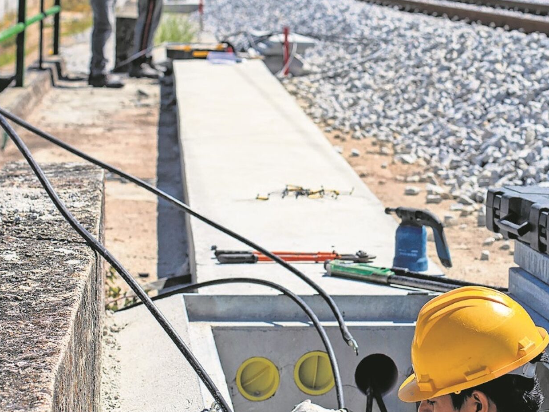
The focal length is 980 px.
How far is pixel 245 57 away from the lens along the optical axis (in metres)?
11.8

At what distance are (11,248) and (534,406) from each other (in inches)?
61.6

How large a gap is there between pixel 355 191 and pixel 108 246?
138 cm

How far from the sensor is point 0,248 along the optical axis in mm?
2907

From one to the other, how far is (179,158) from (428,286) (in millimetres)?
4432

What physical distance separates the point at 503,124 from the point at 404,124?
136 cm

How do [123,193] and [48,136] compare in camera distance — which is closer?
[48,136]

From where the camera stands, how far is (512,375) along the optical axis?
2258 mm

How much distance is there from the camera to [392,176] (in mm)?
7195

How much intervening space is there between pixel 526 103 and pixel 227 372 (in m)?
5.08

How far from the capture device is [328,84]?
11.5 m

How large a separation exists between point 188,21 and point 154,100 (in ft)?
32.0

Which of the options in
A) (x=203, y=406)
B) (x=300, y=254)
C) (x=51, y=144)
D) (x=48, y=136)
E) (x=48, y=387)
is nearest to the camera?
(x=48, y=387)

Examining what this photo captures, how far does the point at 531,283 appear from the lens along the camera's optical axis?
335 cm

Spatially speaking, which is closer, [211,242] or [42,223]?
[42,223]

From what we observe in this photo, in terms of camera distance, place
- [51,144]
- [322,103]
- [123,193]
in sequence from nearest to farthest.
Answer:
[123,193]
[51,144]
[322,103]

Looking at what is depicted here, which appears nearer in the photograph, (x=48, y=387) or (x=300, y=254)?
(x=48, y=387)

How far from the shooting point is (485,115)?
26.2ft

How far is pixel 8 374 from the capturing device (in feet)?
6.76

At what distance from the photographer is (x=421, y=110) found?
893 cm

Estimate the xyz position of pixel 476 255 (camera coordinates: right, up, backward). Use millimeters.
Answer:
(1118, -275, -5369)

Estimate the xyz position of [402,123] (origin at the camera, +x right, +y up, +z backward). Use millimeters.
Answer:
(1156, 745, -8781)

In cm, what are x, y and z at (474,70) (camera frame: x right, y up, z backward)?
(193, 131, -934)
